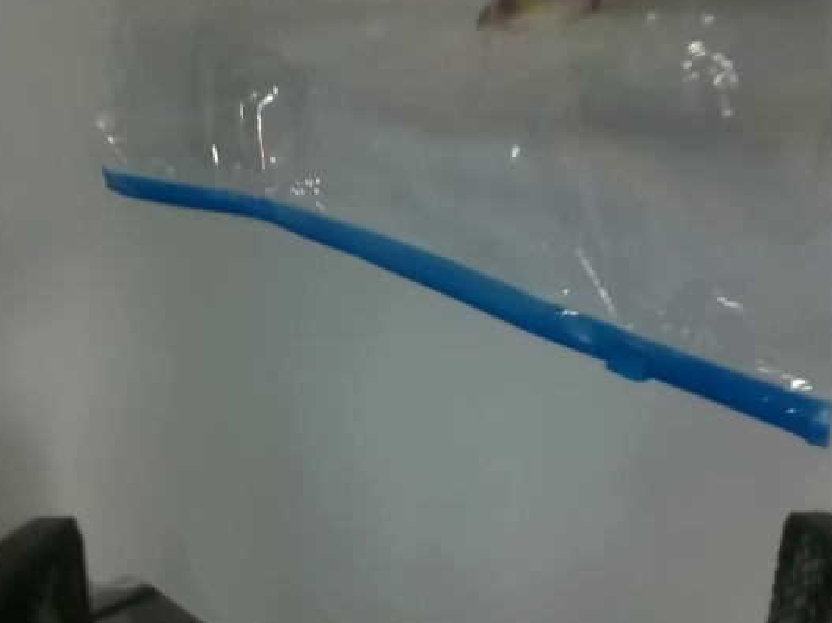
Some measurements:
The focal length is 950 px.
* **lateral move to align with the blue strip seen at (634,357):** Right 79 mm
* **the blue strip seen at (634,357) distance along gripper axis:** 188 mm
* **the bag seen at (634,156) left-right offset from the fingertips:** Right 78 mm
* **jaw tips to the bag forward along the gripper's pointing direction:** 208 mm
